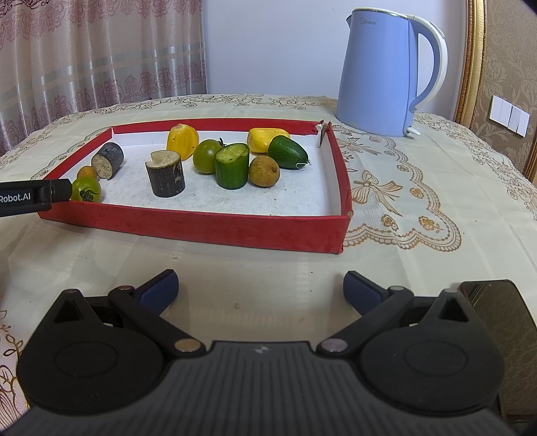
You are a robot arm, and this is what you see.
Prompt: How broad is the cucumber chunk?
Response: 0.030 m

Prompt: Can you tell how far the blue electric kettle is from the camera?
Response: 0.325 m

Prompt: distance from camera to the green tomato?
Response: 0.192 m

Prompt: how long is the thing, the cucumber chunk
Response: 0.044 m

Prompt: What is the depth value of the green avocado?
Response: 0.244 m

